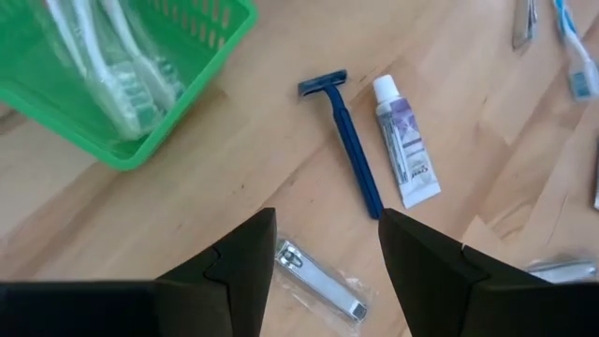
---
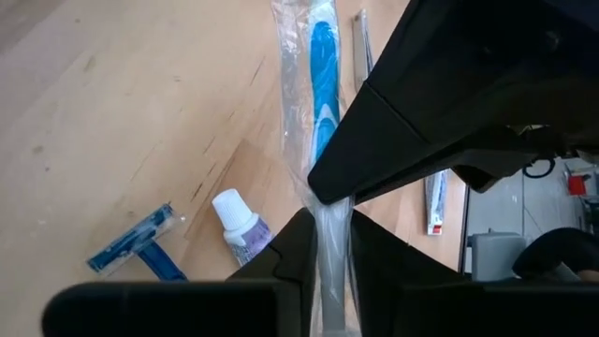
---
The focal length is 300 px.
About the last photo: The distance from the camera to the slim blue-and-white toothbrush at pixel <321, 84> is 113 mm.
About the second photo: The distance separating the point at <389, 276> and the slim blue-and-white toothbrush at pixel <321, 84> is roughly 75 mm.
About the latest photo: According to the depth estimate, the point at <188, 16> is 185 mm from the camera.
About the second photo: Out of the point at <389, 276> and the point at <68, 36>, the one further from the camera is the point at <68, 36>.
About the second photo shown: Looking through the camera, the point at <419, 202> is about 342 mm away.
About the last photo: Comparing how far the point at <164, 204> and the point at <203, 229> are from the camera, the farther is the point at <203, 229>.
